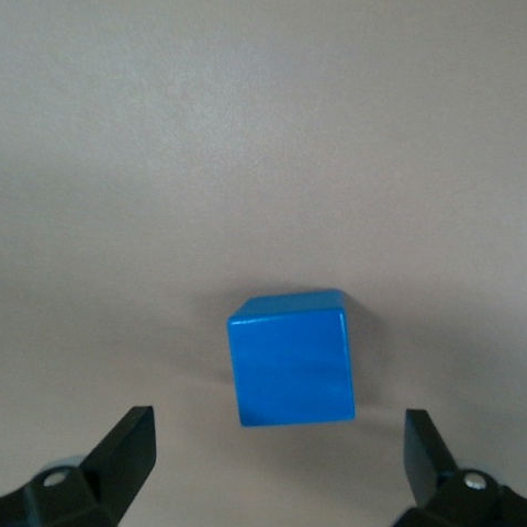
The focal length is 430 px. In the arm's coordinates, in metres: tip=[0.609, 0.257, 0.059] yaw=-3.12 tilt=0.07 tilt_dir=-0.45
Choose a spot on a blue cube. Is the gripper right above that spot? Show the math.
Blue cube: at (292, 357)
Going straight down, the gripper lands at: (288, 403)
Error right in the image ≈ 0.001 m
Error up in the image ≈ 0.020 m
Image right, in the arm's axes = (cos(yaw), sin(yaw)) = (cos(-3.12), sin(-3.12)) = (-1.000, -0.022)
Image up, in the arm's axes = (-sin(yaw), cos(yaw)) = (0.022, -1.000)
Move = error right × image right + error up × image up = 0.001 × (-1.000, -0.022) + 0.020 × (0.022, -1.000) = (-0.001, -0.020) m
Goal = tip + move = (0.609, 0.257) + (-0.001, -0.020) = (0.608, 0.237) m
Length of the move = √((-0.001)² + (-0.020)²) = 0.02002 m
Lined up (within 0.02 m)? 0.02002 ≥ 0.02, so no
